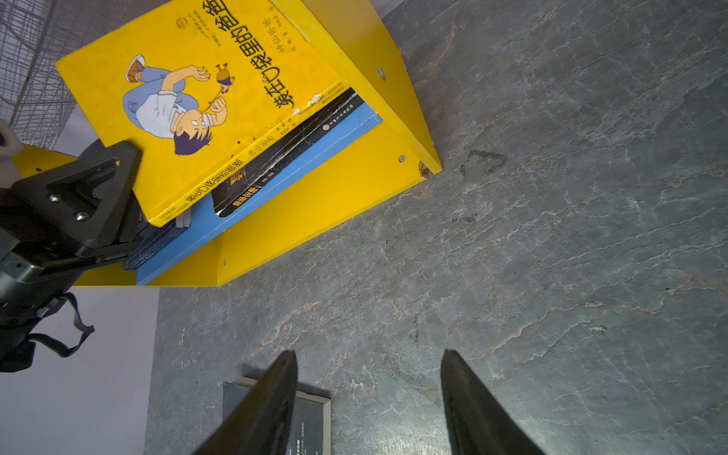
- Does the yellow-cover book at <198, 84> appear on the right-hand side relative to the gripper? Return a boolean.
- false
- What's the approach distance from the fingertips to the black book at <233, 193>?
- 20.1 centimeters
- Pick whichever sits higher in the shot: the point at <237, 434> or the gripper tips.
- the gripper tips
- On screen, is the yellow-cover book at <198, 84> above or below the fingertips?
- above
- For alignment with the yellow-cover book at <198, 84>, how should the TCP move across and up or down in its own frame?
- left 14.2 centimeters; up 8.6 centimeters
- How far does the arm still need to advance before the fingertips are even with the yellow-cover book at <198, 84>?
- 18.5 centimeters
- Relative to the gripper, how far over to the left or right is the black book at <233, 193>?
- left 14.3 centimeters
